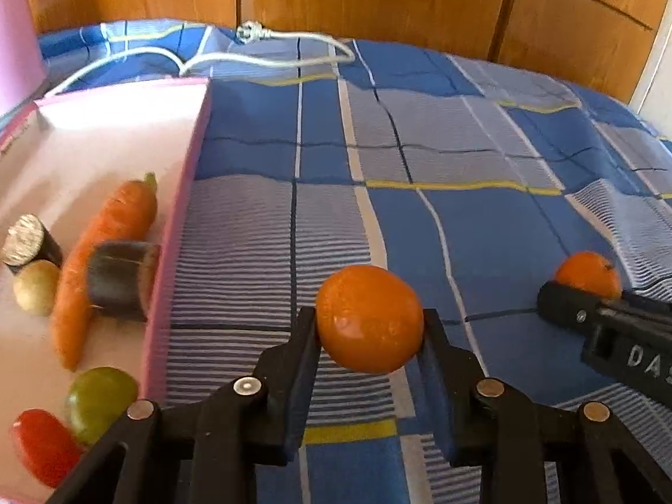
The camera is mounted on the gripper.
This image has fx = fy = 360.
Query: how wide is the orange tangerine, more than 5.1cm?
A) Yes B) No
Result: B
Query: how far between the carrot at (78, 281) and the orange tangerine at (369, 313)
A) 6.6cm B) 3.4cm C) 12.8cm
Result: C
